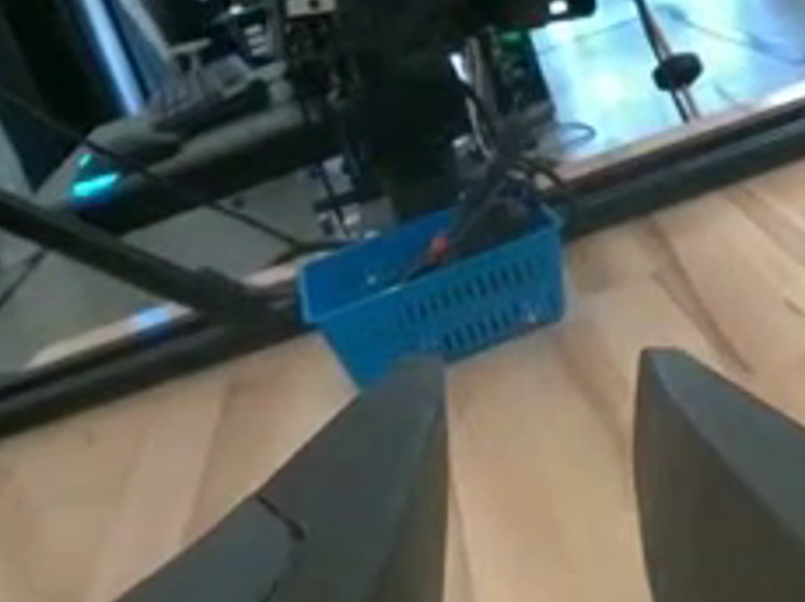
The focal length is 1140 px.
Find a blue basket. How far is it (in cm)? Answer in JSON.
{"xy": [484, 299], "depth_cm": 63.5}
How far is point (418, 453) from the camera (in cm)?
8.0
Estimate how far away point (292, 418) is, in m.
0.649
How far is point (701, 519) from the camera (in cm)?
8.5
